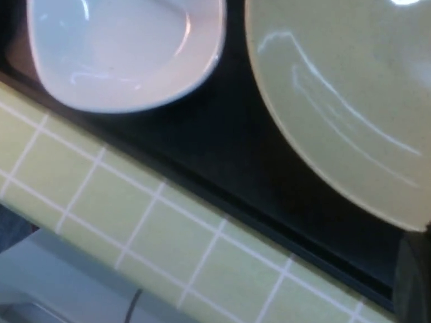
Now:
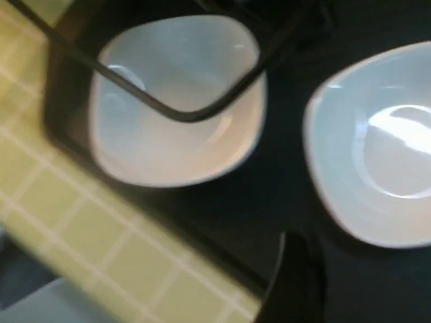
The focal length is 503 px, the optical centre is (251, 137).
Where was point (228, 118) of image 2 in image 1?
[189, 22]
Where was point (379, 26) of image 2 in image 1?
out of view
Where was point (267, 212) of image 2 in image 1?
[245, 129]
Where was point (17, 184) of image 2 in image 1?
out of view
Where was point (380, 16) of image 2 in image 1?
out of view
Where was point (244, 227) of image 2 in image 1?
[222, 147]
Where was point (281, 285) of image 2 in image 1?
on the gripper
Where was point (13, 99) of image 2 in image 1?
out of view
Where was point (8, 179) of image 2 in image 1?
out of view
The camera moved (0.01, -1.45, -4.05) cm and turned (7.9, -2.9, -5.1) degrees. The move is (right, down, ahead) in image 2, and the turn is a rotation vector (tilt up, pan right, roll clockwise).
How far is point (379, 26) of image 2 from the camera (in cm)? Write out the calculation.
Match in image 1: out of view, so can't triangulate
Estimated depth ≈ 37.6 cm
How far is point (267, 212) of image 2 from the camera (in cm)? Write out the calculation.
Match in image 1: (245, 129)
Lens distortion: small
Corrected for the turn = (245, 129) rotated by (-7.9, 2.9, 5.1) degrees = (268, 199)
Shift in y = 199 - 212 = -13 px
Pixels from centre = 199 - 137 = 62 px
Depth = (focal length · move down - pixels from centre · move ahead) / shift = (503 · (-1.45) - 62 · (-4.05)) / (-13) = (-729.35 - (-251.1)) / (-13) = -478.25 / (-13) = 36.8 cm
